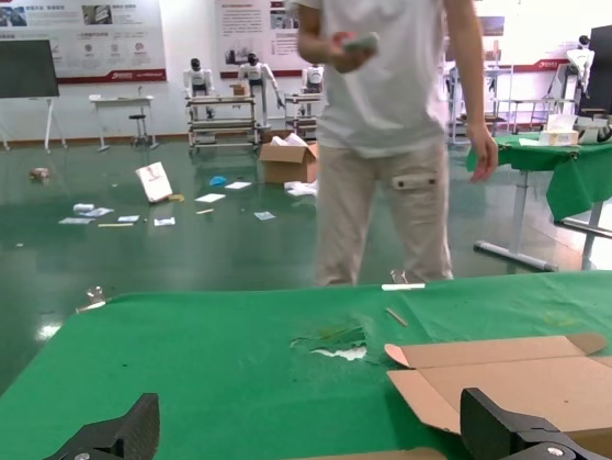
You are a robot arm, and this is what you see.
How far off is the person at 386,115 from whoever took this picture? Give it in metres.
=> 1.21
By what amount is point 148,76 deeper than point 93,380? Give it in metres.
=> 6.82
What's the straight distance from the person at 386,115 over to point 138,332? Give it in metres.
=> 0.88
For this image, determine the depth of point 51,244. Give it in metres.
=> 3.18
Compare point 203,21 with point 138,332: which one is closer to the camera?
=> point 138,332
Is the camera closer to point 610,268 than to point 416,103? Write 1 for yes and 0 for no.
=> 0
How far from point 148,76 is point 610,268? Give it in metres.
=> 7.20
